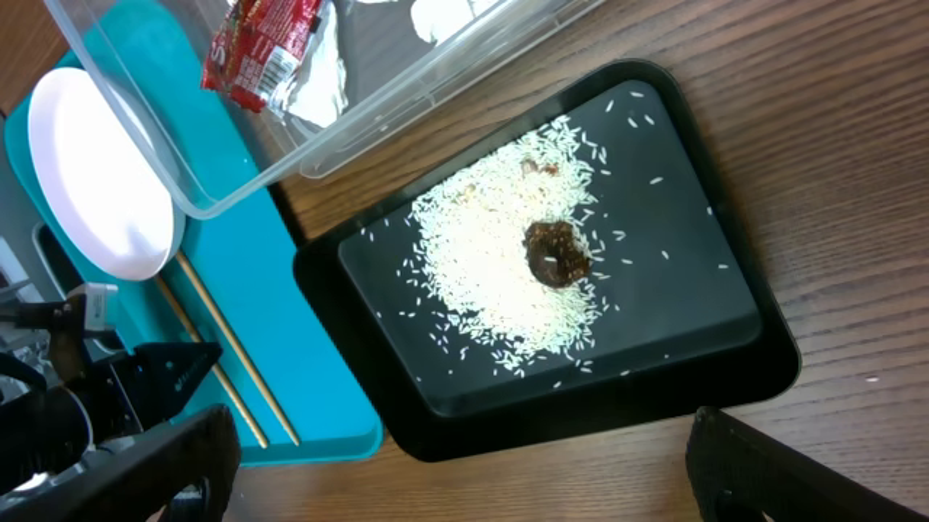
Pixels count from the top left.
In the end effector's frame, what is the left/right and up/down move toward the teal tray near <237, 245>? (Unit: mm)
196 millimetres to the left and 88 millimetres down
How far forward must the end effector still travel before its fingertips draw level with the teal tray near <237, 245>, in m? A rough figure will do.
0.30 metres
